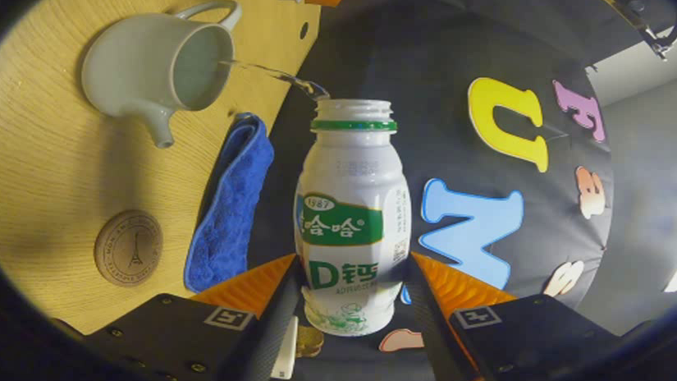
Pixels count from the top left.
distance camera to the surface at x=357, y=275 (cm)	11.7
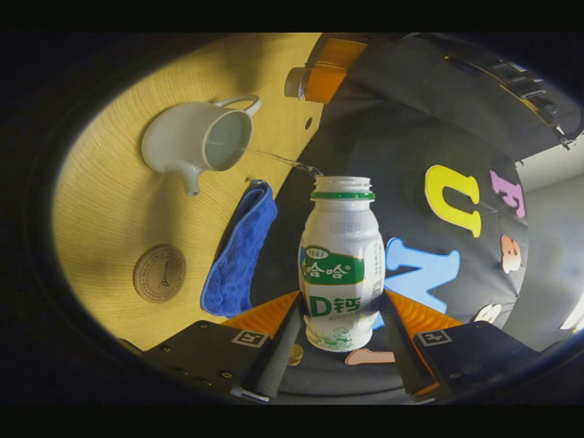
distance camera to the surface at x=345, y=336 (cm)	11.1
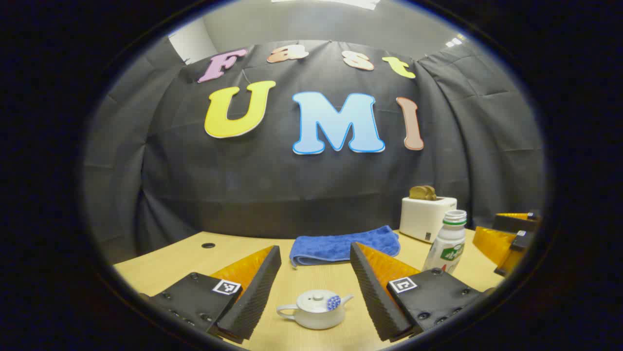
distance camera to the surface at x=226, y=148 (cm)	65.7
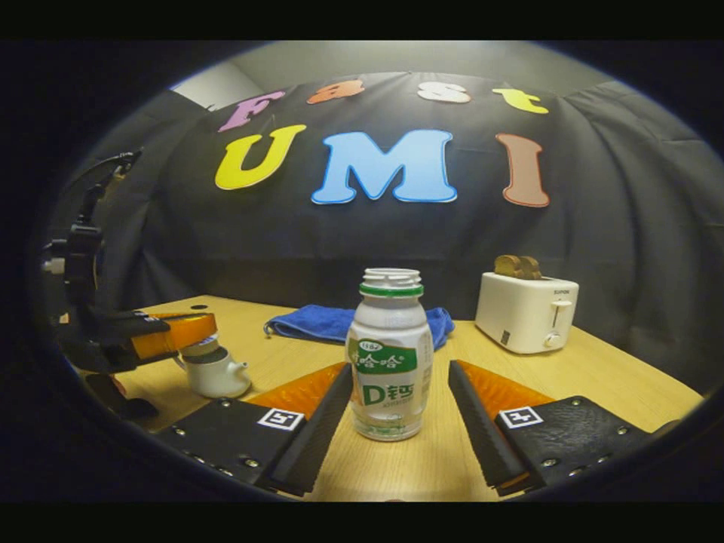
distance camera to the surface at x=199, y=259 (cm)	67.1
